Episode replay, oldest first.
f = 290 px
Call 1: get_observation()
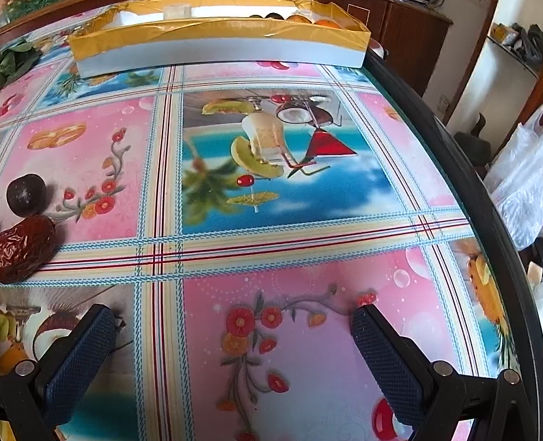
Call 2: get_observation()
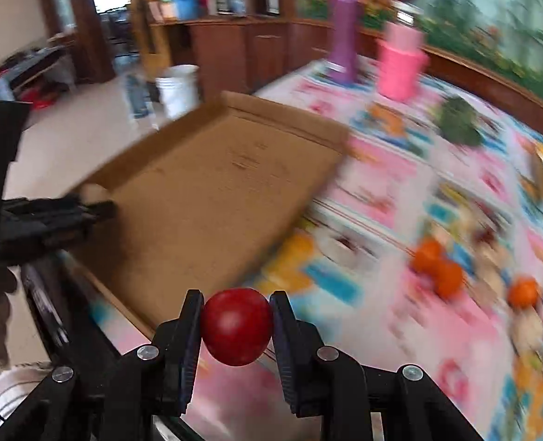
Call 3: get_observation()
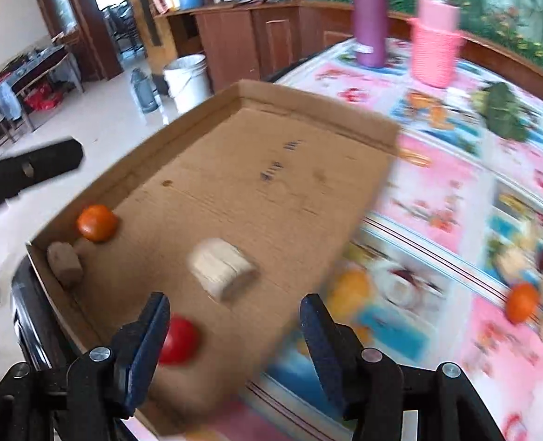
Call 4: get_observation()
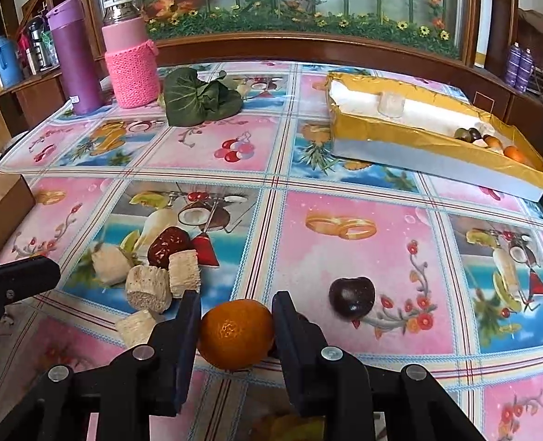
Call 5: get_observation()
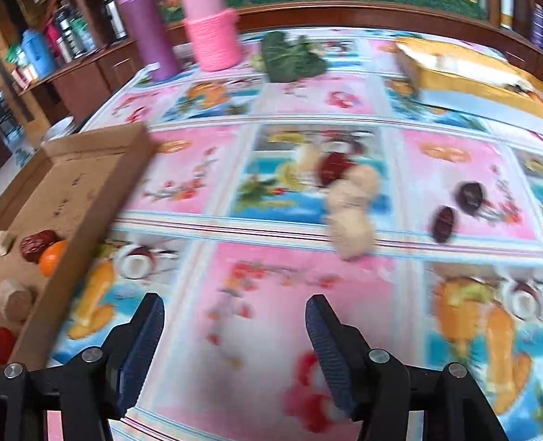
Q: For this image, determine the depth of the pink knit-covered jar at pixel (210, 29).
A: 0.373 m
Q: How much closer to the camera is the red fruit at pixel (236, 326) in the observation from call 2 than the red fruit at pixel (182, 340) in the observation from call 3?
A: 0.042 m
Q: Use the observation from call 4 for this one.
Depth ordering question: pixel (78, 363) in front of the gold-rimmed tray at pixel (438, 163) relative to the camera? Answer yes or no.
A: yes
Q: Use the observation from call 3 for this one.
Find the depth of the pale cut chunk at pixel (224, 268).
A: 0.163 m
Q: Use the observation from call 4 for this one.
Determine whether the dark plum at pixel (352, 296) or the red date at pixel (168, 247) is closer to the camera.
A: the dark plum
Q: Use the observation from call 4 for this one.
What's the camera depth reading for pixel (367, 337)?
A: 0.149 m
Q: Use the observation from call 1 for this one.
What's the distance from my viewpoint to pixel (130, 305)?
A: 0.109 m
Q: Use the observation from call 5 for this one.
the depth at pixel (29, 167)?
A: 0.287 m
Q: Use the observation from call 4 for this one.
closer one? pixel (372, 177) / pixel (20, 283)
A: pixel (20, 283)
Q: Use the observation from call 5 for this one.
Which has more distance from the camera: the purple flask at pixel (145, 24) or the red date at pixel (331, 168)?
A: the purple flask
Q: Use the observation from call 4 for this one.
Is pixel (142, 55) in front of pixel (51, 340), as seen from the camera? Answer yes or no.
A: no
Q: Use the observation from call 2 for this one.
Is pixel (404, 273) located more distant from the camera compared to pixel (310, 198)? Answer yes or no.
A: no
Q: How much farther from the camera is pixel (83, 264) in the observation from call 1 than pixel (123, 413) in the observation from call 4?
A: 0.068 m
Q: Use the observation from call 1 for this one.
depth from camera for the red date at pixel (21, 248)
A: 0.094 m
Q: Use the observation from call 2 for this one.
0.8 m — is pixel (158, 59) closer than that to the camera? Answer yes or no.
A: no
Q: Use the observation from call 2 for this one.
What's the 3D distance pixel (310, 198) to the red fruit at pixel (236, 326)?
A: 0.188 m
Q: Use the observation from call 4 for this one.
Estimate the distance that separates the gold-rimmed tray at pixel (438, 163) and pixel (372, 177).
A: 0.075 m
